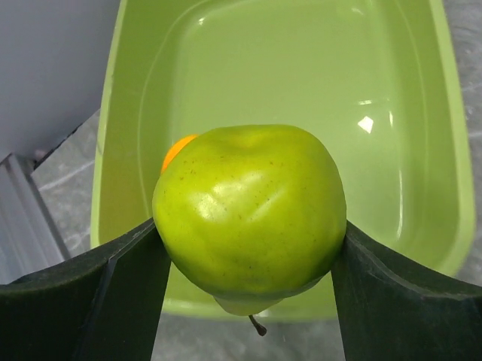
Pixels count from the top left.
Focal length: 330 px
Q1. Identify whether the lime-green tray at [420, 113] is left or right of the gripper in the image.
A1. right

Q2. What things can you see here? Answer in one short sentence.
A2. I can see a yellow-green pear held by black gripper fingers, a green tray, part of an orange object and a grey surface.

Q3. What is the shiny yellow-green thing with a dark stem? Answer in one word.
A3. Pear

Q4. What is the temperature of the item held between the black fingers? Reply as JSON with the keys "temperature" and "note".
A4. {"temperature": null, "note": "The photo can't show how warm or cold it is."}

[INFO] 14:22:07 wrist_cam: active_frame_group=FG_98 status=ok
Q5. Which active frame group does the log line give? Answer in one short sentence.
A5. The active frame group is FG_98.

